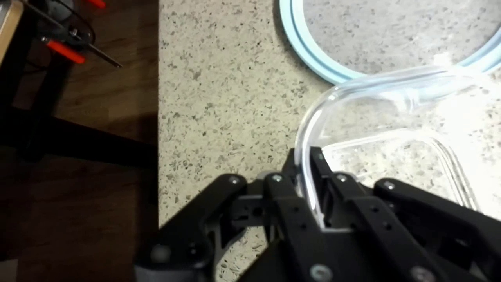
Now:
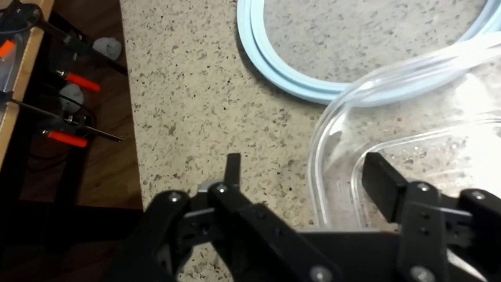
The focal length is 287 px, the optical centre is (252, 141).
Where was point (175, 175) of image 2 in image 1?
[194, 117]
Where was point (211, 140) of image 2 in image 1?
[232, 94]
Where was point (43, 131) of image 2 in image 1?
[42, 38]
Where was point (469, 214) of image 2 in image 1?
on the gripper
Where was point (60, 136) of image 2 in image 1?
[58, 46]
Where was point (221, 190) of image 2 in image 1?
on the gripper
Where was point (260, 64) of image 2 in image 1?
[292, 35]
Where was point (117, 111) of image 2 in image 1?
[109, 31]
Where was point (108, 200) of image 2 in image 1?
[87, 120]
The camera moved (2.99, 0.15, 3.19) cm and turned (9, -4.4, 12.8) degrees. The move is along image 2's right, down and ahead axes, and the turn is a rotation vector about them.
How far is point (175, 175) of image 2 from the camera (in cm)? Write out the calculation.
Same point in image 1: (194, 117)
Lens distortion: small
With the camera's turn undone = (194, 117) rotated by (-9, 4.4, -12.8) degrees = (218, 173)
Shift in x = 218 - 175 = 43 px
Pixels from centre = 218 - 252 = -34 px
Depth = (focal length * move right - pixels from centre * move ahead) / shift = (287 * 2.99 - (-34) * 3.19) / 43 = (858.13 - (-108.46)) / 43 = 966.59 / 43 = 22.5 cm
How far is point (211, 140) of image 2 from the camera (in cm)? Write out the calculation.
Same point in image 1: (232, 94)
Lens distortion: small
With the camera's turn undone = (232, 94) rotated by (-9, 4.4, -12.8) degrees = (249, 142)
Shift in x = 249 - 211 = 38 px
Pixels from centre = 249 - 252 = -3 px
Depth = (focal length * move right - pixels from centre * move ahead) / shift = (287 * 2.99 - (-3) * 3.19) / 38 = (858.13 - (-9.57)) / 38 = 867.7 / 38 = 22.8 cm
